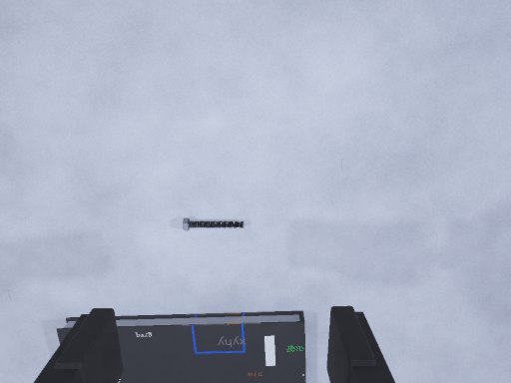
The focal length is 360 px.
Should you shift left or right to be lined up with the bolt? left
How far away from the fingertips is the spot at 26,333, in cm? ~16.9 cm
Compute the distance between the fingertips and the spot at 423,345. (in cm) ~15.1 cm
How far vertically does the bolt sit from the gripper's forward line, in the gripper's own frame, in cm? 0.5 cm up
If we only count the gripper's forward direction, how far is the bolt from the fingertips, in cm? ~8.0 cm
